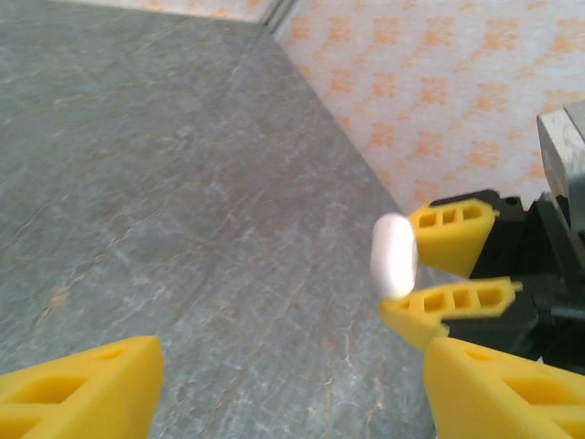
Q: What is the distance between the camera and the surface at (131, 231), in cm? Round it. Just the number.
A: 35
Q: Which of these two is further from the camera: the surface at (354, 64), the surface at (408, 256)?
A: surface at (354, 64)
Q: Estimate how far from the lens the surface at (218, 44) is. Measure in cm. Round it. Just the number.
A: 60
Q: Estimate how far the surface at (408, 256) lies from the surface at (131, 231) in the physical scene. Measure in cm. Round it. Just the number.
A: 27
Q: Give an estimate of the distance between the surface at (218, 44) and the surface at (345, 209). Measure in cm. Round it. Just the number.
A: 35
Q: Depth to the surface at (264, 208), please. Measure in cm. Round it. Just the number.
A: 47
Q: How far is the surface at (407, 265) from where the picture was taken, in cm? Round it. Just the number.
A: 18
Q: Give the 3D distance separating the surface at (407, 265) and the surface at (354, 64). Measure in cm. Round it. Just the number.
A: 62
